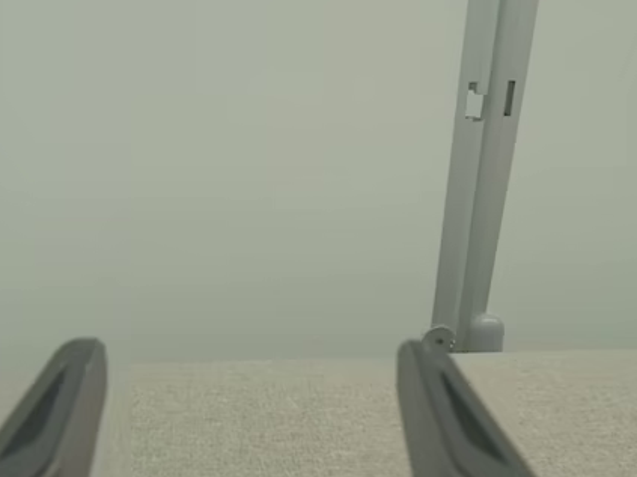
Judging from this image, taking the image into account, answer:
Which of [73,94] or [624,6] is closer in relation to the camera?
[73,94]

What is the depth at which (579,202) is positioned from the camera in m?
0.834

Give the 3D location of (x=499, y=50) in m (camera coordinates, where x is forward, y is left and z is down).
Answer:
(0.765, -0.173, -0.180)

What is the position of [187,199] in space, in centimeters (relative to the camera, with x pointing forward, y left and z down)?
(75.3, 13.4, -4.0)

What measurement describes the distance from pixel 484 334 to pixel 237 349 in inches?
11.22

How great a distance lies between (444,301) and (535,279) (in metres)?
0.104

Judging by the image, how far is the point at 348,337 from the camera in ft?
2.739

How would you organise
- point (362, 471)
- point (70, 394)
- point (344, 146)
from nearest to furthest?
1. point (70, 394)
2. point (362, 471)
3. point (344, 146)

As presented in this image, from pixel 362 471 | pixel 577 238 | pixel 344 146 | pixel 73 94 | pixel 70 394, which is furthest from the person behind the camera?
pixel 577 238

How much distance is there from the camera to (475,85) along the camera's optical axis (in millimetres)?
767

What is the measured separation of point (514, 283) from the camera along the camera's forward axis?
2.814 ft

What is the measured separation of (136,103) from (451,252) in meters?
0.367

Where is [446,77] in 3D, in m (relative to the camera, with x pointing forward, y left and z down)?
(0.758, -0.122, -0.155)

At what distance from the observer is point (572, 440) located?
41.2 cm

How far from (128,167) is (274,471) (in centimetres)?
44.4

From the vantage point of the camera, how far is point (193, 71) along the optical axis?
715 mm

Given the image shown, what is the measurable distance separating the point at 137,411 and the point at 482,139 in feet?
1.647

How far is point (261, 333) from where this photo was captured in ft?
2.679

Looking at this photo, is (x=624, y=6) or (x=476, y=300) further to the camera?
(x=476, y=300)

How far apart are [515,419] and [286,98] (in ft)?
1.362

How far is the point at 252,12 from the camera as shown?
2.320 ft

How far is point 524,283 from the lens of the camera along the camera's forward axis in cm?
85.9
